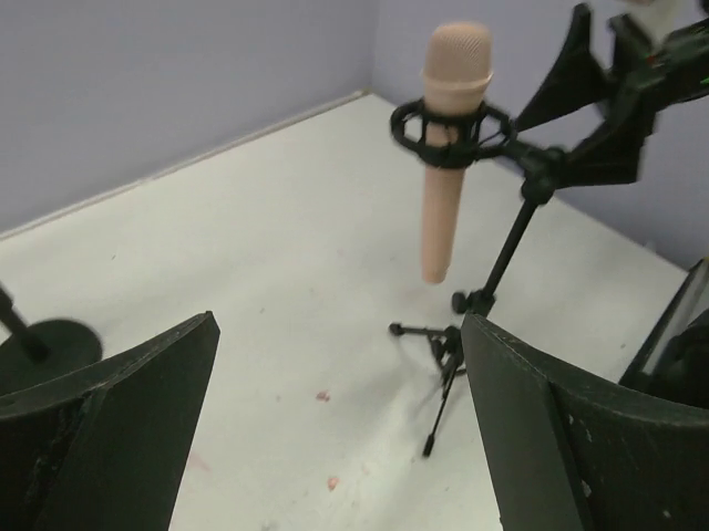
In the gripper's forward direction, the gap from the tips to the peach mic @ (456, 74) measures 21cm.
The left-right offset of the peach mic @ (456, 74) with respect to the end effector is 7cm to the right.
